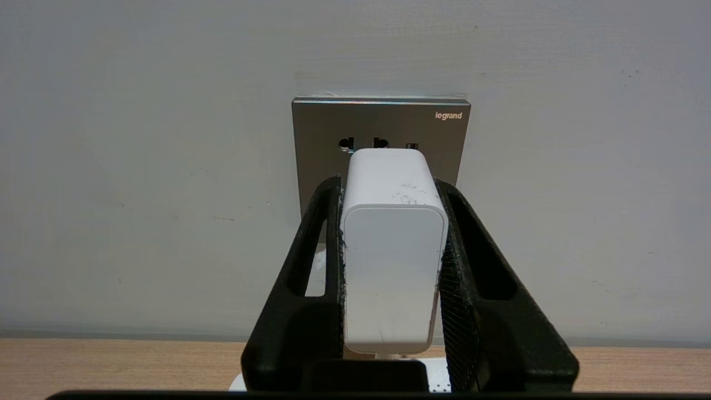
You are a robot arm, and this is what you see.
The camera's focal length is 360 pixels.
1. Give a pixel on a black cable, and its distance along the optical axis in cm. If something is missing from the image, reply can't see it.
can't see it
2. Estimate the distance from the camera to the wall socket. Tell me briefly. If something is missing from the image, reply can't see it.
The camera depth at the wall socket is 16.6 centimeters.
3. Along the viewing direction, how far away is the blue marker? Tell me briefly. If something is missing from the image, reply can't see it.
can't see it
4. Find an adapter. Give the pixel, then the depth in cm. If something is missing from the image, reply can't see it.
(391, 261), 9.1 centimeters
